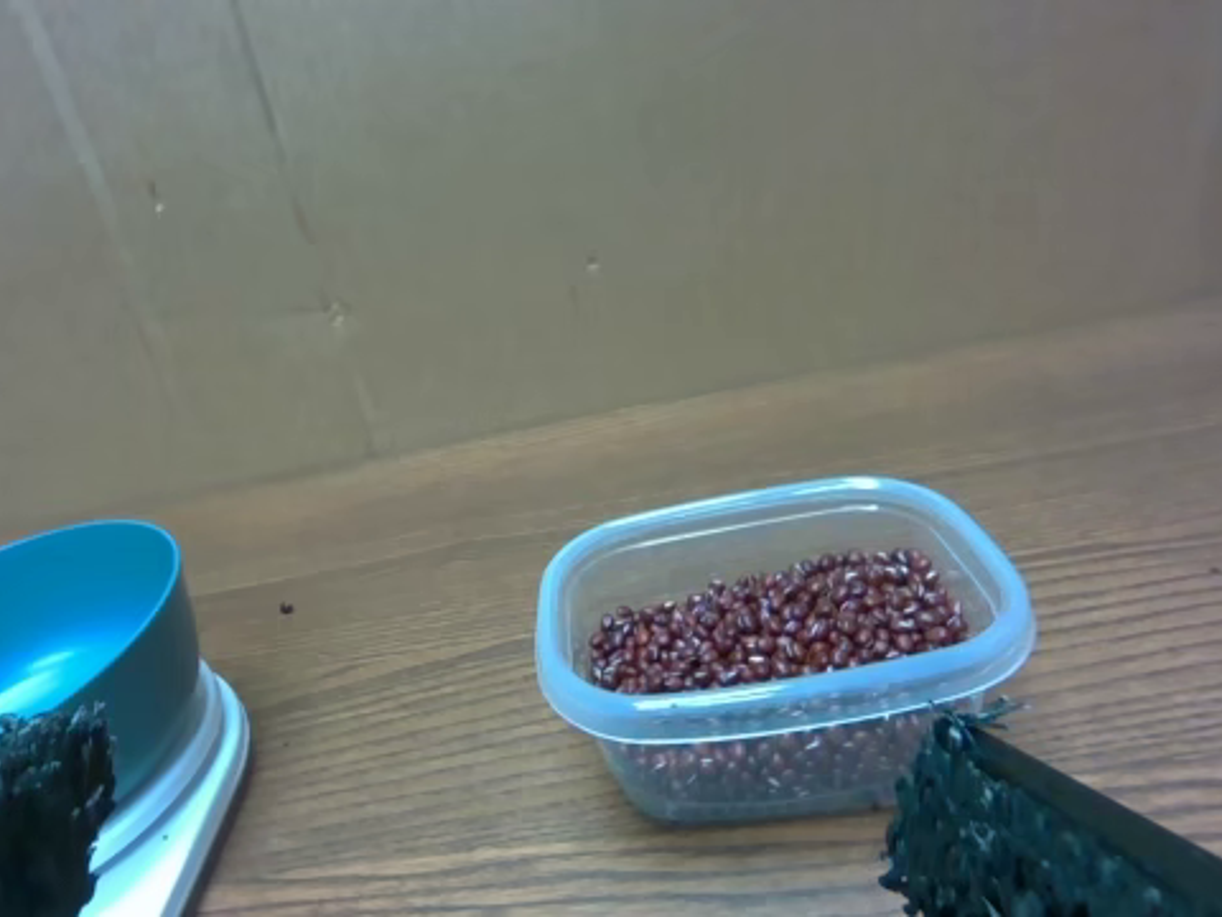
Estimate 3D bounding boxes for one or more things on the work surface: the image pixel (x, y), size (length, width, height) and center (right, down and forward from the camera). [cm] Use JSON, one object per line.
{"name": "clear plastic container", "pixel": [841, 742], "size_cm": [15.6, 11.3, 7.2], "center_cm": [5.8, 7.5, 31.2]}

